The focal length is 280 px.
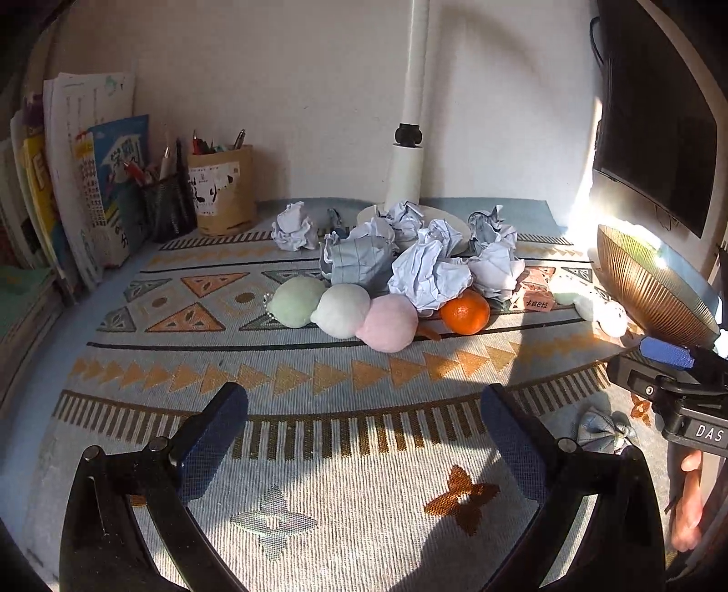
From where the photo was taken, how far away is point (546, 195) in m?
0.451

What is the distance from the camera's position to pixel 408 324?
192 mm

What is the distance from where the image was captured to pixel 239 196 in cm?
32.9

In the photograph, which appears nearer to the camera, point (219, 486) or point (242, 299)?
point (219, 486)

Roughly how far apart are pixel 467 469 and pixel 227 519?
13.5cm

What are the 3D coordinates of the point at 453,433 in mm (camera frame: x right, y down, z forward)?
(57, 78, 151)

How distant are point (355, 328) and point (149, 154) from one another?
451 mm

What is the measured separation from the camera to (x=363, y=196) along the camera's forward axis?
435 mm

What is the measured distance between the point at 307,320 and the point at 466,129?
1.329 feet

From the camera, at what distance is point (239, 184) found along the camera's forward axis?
0.320m

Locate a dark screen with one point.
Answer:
(656,113)

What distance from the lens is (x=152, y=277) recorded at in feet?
0.887

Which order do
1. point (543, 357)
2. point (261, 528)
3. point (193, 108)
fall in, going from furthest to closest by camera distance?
point (193, 108), point (543, 357), point (261, 528)

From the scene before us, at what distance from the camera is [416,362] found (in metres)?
0.196

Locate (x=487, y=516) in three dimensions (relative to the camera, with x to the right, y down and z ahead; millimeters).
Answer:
(68, 114, 107)

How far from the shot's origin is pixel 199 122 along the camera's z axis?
31.3 centimetres

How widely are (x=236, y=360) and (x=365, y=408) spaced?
0.099 m

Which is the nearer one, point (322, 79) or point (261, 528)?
point (261, 528)
